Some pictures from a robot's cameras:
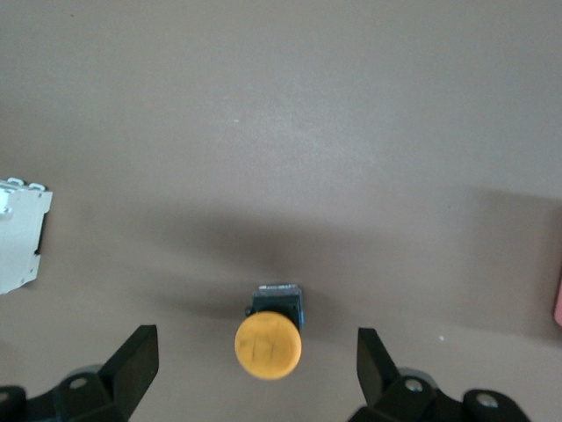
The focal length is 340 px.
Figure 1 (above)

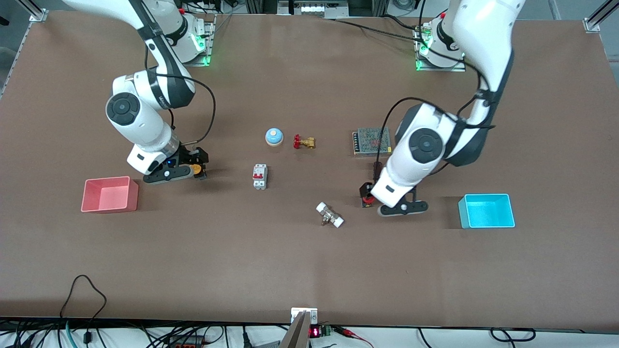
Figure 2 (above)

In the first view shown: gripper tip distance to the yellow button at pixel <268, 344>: 3.5 centimeters
